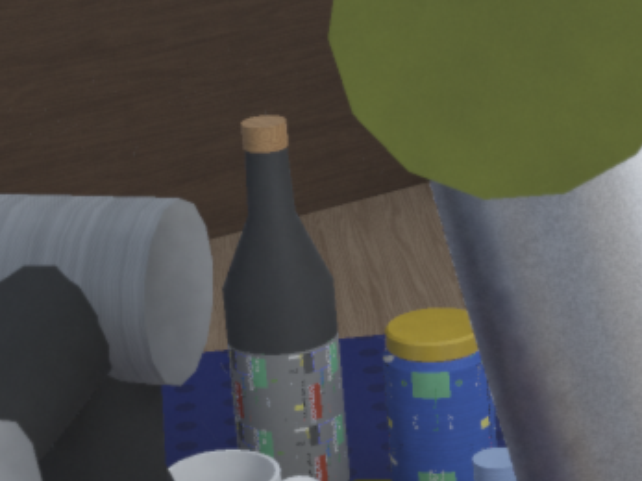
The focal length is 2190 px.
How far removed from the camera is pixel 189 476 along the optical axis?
56.19 inches

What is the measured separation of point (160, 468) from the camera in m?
0.829

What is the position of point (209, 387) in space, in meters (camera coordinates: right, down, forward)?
(-0.092, 0.122, 1.813)

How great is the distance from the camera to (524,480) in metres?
0.737

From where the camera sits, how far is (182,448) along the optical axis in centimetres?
170.0

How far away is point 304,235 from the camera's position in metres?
1.467

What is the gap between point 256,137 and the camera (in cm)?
143.9

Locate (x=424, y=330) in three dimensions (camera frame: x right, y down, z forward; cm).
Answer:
(7.0, 6.1, 148.2)

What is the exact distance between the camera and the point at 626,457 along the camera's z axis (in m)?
0.707

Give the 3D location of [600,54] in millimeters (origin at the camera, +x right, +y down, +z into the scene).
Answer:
(82, -55, 646)

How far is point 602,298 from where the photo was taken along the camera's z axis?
689 millimetres

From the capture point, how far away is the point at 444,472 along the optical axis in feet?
4.872
